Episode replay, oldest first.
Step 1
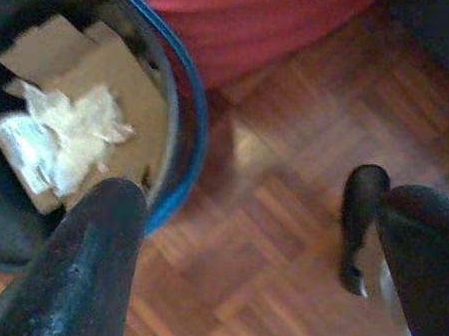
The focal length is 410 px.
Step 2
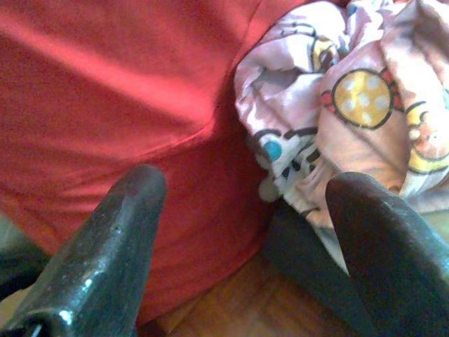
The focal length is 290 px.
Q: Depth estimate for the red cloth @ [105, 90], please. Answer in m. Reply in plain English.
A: The depth of the red cloth @ [105, 90] is 0.241m.
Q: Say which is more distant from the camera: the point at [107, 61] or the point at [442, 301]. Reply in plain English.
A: Comparing the point at [107, 61] with the point at [442, 301], the object at greater depth is the point at [107, 61].
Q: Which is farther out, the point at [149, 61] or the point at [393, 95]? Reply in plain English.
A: Of the point at [149, 61] and the point at [393, 95], the one farther from the camera is the point at [393, 95].
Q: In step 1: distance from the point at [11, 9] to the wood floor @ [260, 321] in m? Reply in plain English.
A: The real-world distance between the point at [11, 9] and the wood floor @ [260, 321] is approximately 0.535m.
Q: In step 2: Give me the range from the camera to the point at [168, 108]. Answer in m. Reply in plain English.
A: The camera sees the point at [168, 108] at a depth of 0.289m.
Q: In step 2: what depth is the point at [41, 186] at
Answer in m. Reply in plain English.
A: The distance from the camera to the point at [41, 186] comes out to 0.274m.
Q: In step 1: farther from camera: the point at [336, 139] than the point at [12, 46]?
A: Yes
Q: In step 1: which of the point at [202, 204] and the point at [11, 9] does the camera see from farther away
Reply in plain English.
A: Of the two, the point at [202, 204] and the point at [11, 9], the farther is the point at [202, 204].
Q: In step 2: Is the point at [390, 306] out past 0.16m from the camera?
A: No
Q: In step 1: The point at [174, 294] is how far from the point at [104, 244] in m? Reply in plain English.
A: A string stretched from the point at [104, 244] to the point at [174, 294] would measure 0.612m.
